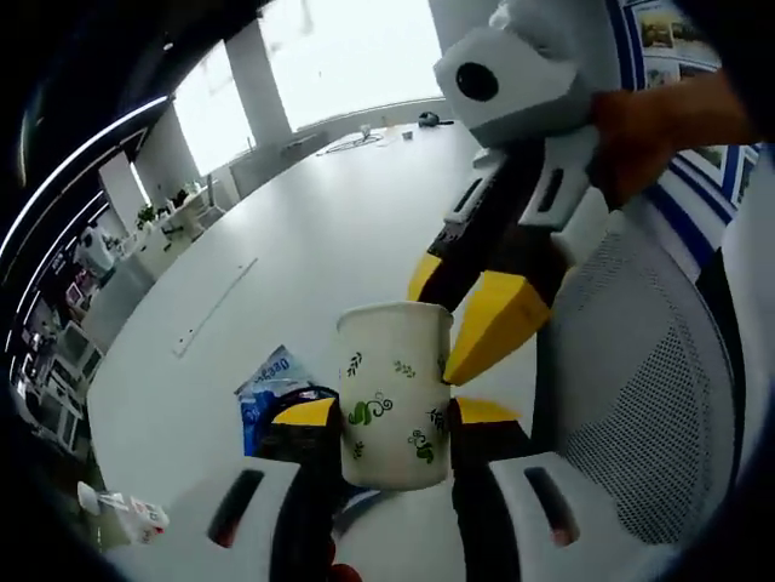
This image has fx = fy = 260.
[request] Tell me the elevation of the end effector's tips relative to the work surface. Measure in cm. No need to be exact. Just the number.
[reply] 13
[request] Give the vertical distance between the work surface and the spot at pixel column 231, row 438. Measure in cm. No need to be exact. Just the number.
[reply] 0
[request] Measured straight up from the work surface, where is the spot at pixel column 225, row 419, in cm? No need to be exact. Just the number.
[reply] 0
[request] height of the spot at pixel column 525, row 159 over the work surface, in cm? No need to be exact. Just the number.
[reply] 21
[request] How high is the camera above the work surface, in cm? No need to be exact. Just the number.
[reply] 25
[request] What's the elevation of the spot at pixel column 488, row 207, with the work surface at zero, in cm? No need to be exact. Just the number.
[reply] 19
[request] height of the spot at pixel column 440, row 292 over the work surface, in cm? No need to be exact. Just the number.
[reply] 16
